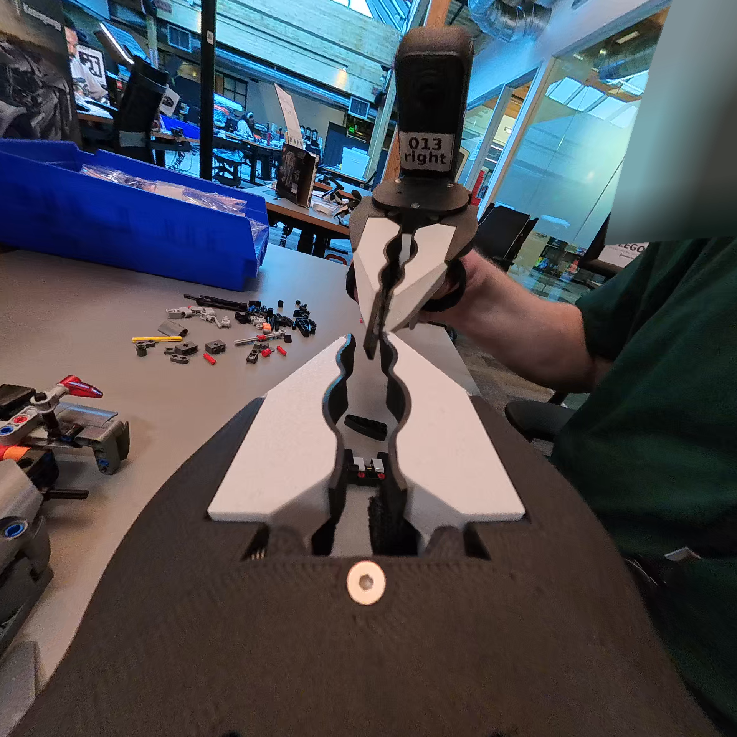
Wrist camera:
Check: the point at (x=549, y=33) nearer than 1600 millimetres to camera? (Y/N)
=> N
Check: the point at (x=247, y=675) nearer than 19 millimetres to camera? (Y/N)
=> N
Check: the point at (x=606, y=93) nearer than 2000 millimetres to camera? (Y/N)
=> N
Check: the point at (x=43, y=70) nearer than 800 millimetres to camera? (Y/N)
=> Y
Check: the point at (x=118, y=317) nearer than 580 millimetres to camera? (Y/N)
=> Y
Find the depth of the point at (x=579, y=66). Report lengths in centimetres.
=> 332.5
